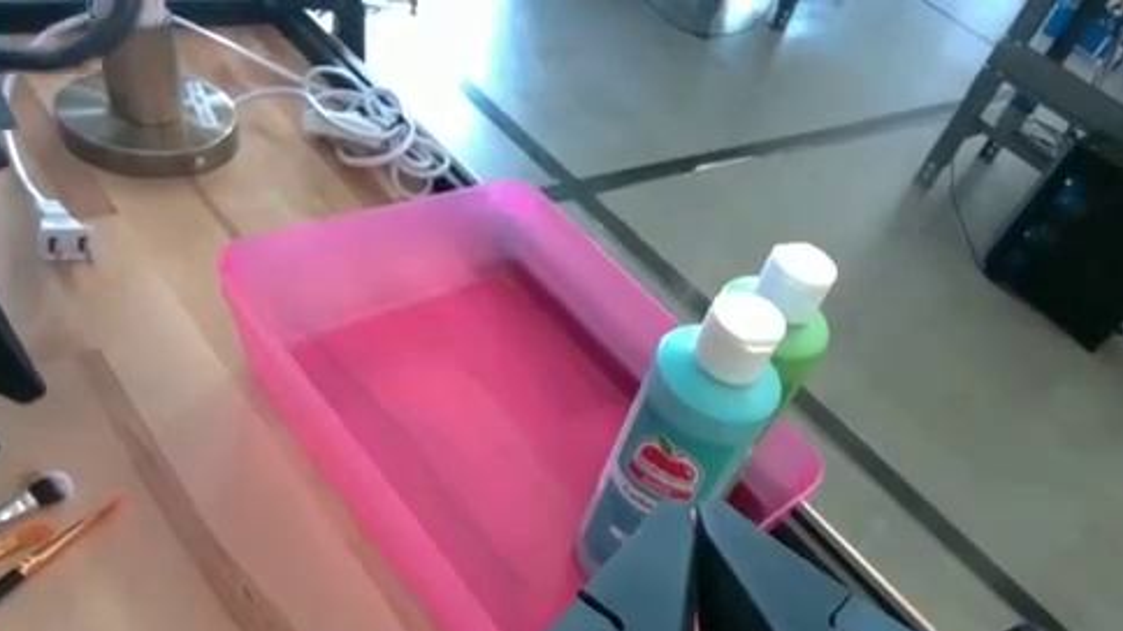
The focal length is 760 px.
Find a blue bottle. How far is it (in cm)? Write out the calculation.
Position in the image: (704, 407)
Edges: (630, 415), (743, 465)
Size in pixels = √((743 − 630)² + (465 − 415)²) = 124 px
Physical size ≈ 4.7 cm
Depth = focal length × physical size ÷ size in pixels = 760 × 4.7 ÷ 124 = 28.8 cm
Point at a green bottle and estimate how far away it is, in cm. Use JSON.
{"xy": [792, 281], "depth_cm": 29.0}
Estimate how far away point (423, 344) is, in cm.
43.1
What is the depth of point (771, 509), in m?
0.373
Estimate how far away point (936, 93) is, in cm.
354.7
